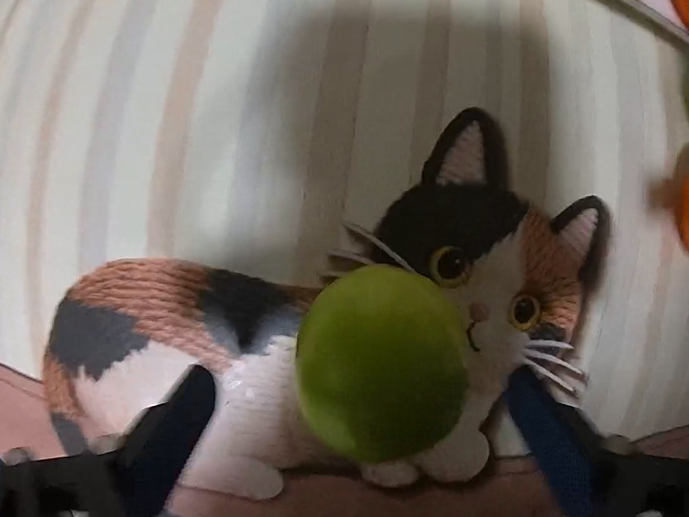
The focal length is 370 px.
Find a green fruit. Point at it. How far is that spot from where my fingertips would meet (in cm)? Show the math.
Where the fingertips would meet: pixel (359, 357), depth ~ 13.1 cm
Green fruit: pixel (382, 374), depth ~ 9.5 cm
Ahead = object depth - fingertip depth = 9.5 - 13.1 = -3.6 cm
Right of the fingertips ~ 0.6 cm
Down from the fingertips ~ -0.4 cm
Distance = sqrt(ahead**2 + right**2 + down**2) = sqrt((-3.6)**2 + 0.6**2 + (-0.4)**2) = 3.7 cm
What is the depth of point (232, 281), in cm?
13.5
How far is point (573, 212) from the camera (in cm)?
14.0
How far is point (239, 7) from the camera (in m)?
0.124
